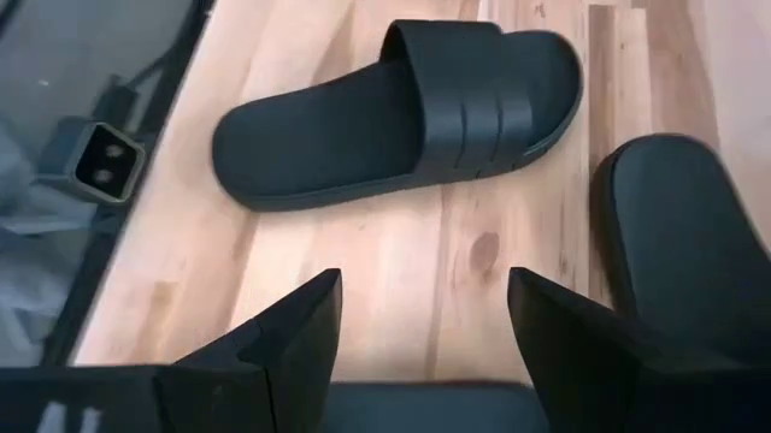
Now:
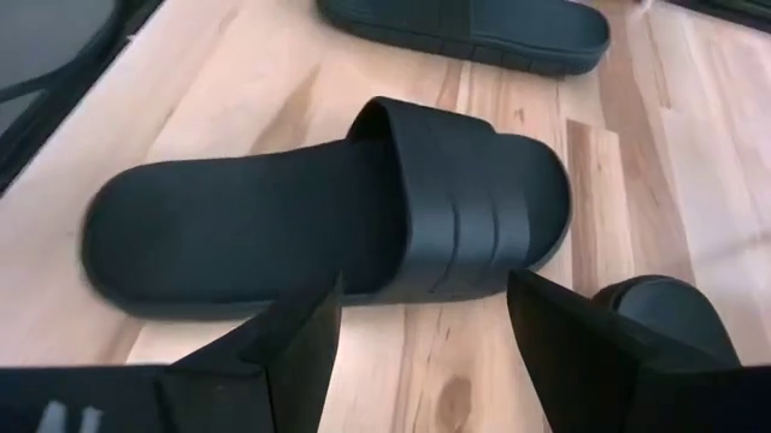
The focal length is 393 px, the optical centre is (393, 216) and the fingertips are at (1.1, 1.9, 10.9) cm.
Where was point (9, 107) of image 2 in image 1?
[149, 82]
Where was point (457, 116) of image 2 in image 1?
[464, 23]
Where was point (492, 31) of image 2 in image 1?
out of view
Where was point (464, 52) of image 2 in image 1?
out of view
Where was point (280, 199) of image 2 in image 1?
[336, 114]
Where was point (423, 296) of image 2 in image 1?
[450, 174]
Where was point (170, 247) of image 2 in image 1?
[267, 160]
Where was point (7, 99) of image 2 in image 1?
[147, 76]
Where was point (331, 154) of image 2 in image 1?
[371, 74]
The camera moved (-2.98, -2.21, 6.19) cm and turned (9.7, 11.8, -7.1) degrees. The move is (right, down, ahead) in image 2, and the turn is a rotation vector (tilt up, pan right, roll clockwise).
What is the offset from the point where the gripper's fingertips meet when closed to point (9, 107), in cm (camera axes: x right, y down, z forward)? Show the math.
Match in image 1: (149, 82)
Lens distortion: small
With the camera's turn undone = (149, 82) rotated by (-9.7, -11.8, 7.1) degrees = (54, 101)
Shift in x = 54 - 9 = 45 px
Pixels from centre = 54 - 393 = -339 px
Depth = (focal length × move right - pixels from centre × move ahead) / shift = (393 × (-2.98) - (-339) × 6.19) / 45 = (-1171.14 - (-2098.41)) / 45 = 927.27 / 45 = 20.6 cm
Right of the camera ≈ -20.4 cm
Down from the camera ≈ -5.8 cm
From the fingertips = (right, down, depth) - fingertips = (-20.4, -5.8, 20.6) - (1.1, 1.9, 10.9) = (-21.5, -7.7, 9.7) cm
Would the fingertips close on that exact spot? no
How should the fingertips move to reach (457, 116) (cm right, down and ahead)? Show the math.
Match in image 1: (464, 23)
Lens distortion: small
With the camera's turn undone = (464, 23) rotated by (-9.7, -11.8, 7.1) degrees = (398, 107)
Shift in x = 398 - 457 = -59 px
Pixels from centre = 398 - 393 = 5 px
Depth = (focal length × move right - pixels from centre × move ahead) / shift = (393 × (-2.98) - 5 × 6.19) / (-59) = (-1171.14 - 30.95) / (-59) = -1202.09 / (-59) = 20.4 cm
Right of the camera = (x - centre x) × depth / focal length = (457 - 393) × 20.4 / 393 = 3.3 cm
Down from the camera = (y - centre y) × depth / focal length = (116 - 216) × 20.4 / 393 = -5.2 cm
From the fingertips = (right, down, depth) - fingertips = (3.3, -5.2, 20.4) - (1.1, 1.9, 10.9) = (2.2, -7.1, 9.5) cm
Would the fingertips close on that exact spot? no
